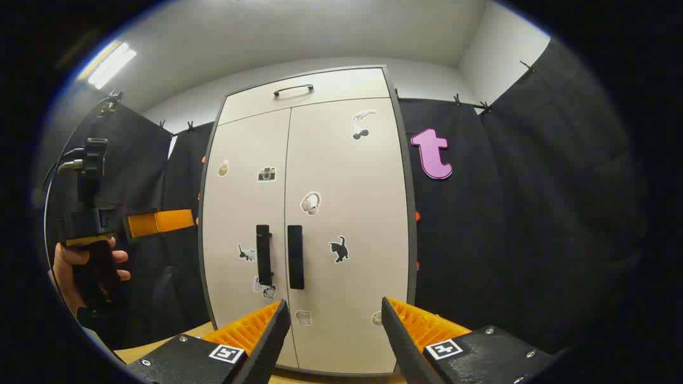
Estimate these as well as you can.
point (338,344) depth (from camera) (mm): 325
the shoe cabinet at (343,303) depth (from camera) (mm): 349
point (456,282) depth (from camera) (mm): 716
